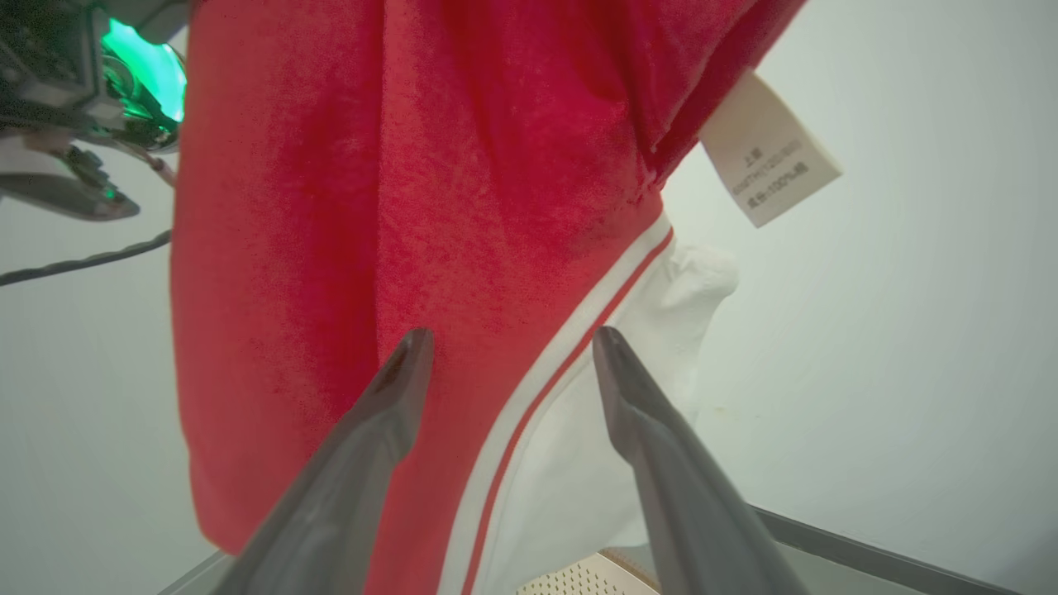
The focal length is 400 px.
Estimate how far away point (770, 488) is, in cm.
58.7
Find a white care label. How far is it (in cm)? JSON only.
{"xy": [769, 161], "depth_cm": 12.3}
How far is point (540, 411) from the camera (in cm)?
14.0
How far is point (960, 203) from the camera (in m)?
0.348
